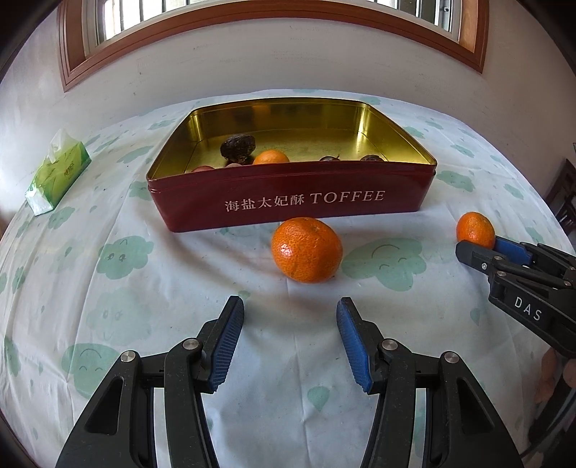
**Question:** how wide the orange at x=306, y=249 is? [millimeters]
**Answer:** 41

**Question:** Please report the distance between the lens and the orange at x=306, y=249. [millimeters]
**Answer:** 117

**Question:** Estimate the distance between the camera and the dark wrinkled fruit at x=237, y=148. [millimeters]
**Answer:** 207

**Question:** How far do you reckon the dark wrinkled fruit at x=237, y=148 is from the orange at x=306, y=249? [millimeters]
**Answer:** 148

